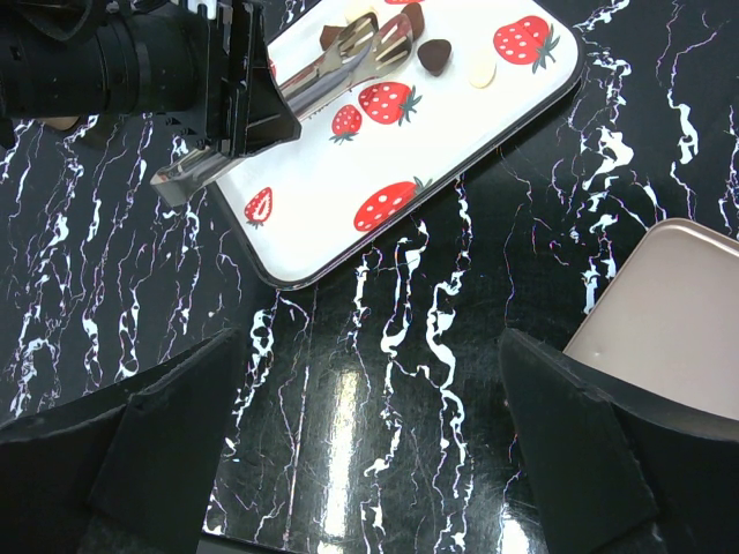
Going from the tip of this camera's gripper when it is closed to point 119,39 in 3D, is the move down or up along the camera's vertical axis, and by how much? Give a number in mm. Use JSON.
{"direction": "up", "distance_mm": 153}

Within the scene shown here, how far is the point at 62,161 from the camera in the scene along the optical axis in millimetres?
572

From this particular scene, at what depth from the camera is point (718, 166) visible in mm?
343

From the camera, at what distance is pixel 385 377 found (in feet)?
1.262

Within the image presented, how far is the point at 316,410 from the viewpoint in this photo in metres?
0.396

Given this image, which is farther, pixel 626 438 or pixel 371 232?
pixel 371 232

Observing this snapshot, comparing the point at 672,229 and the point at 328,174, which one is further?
the point at 328,174

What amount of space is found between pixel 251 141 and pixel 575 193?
263mm

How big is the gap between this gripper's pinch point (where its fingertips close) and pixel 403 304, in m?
0.247

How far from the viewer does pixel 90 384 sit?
0.478 meters

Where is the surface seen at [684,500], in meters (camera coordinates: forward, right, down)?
(0.061, 0.042, 0.030)

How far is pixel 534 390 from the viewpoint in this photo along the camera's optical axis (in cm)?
11.8

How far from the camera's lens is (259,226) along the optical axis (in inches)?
17.73

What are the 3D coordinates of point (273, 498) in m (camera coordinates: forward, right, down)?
(0.391, -0.088, 0.188)

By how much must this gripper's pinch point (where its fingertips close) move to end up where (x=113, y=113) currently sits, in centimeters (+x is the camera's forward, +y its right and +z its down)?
(11.5, -15.2, -11.9)

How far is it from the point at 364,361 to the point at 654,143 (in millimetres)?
298

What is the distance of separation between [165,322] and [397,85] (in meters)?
0.336

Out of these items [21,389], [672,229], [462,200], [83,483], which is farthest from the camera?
[21,389]

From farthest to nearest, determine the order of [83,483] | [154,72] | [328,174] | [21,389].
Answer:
[21,389], [328,174], [154,72], [83,483]

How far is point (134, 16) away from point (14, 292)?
1.467ft

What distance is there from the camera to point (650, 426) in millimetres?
69

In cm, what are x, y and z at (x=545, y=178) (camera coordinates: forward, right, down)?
(38.2, 14.5, -8.8)

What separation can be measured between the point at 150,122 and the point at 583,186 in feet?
1.595

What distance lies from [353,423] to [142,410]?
12.34 inches

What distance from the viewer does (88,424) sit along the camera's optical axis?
7.4cm

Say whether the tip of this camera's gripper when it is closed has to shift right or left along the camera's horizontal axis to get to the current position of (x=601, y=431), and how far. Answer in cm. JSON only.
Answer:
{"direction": "right", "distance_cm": 4.4}

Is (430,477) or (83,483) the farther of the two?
(430,477)
